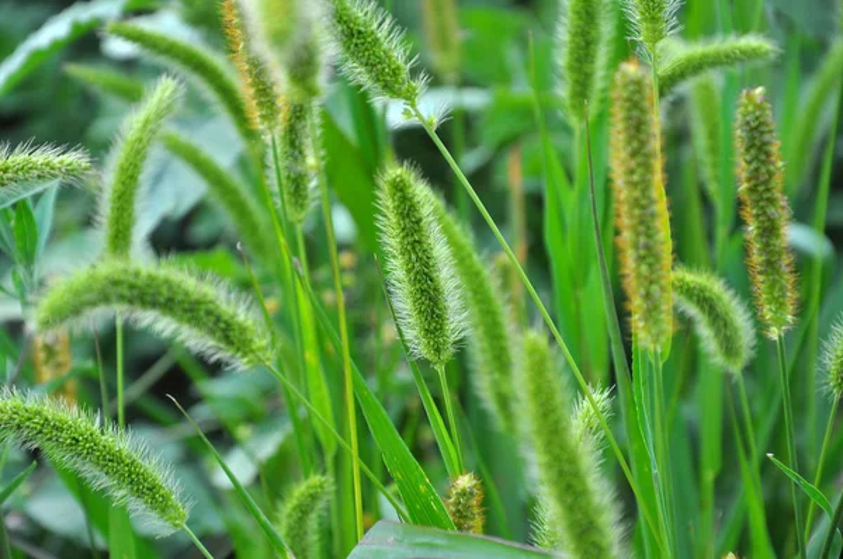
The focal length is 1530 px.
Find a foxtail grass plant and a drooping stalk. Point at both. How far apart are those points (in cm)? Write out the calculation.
Foxtail grass plant: pixel (420, 275), depth ≈ 37.6 cm
Drooping stalk: pixel (544, 311), depth ≈ 37.5 cm
Difference across the image ≈ 3.2 cm
Depth difference = 37.6 − 37.5 = 0.1 cm
Distance = √(difference across the image² + depth difference²) = √(3.2² + 0.1²) = 3.2 cm
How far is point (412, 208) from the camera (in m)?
0.373
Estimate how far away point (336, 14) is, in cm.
38.4
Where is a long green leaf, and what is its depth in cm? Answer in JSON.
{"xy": [392, 443], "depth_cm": 39.7}
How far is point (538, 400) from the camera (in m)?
0.307
